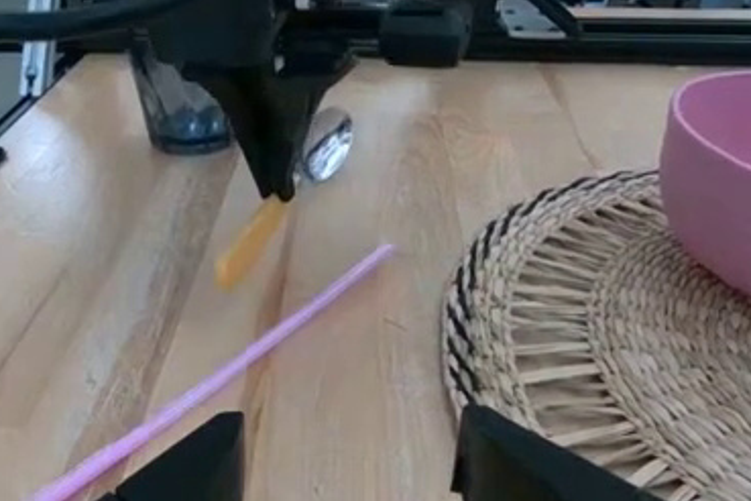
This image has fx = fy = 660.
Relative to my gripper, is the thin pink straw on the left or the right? Left
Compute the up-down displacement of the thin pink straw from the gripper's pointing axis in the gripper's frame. Down 3.5 inches
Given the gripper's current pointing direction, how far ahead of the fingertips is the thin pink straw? 4.2 inches
